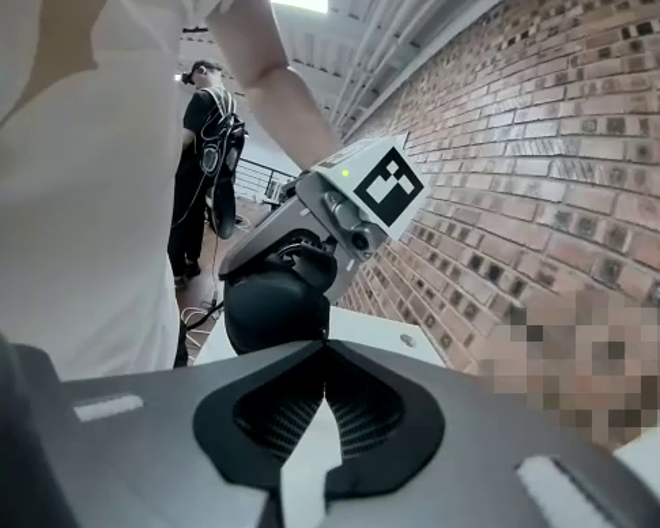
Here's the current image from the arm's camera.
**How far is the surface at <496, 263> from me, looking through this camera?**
18.3 inches

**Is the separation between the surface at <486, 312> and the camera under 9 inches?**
No

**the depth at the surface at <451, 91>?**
30.7 inches

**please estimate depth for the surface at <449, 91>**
31.0 inches

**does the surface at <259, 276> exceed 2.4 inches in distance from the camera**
Yes

